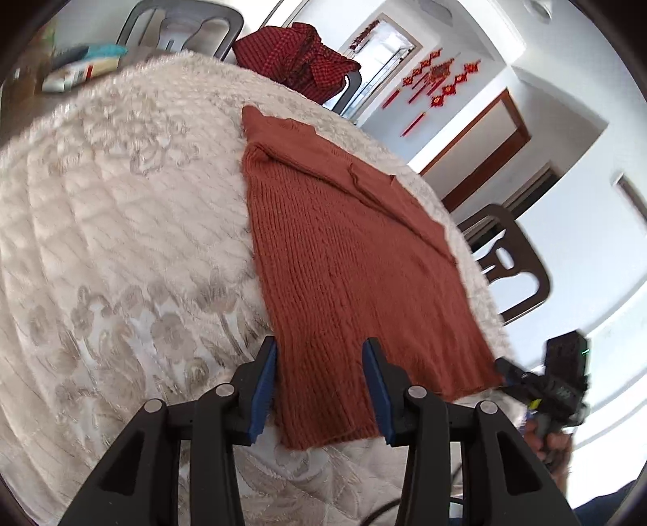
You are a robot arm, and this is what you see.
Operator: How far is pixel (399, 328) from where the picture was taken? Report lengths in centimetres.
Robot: 19.8 cm
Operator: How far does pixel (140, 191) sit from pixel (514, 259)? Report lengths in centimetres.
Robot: 95.3 cm
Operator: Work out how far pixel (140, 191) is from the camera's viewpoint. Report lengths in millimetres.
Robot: 133 mm
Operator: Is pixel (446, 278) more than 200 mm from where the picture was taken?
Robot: yes
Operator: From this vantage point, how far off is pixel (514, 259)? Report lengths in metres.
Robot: 0.661 m
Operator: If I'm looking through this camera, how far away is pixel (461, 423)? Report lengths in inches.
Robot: 2.5 in
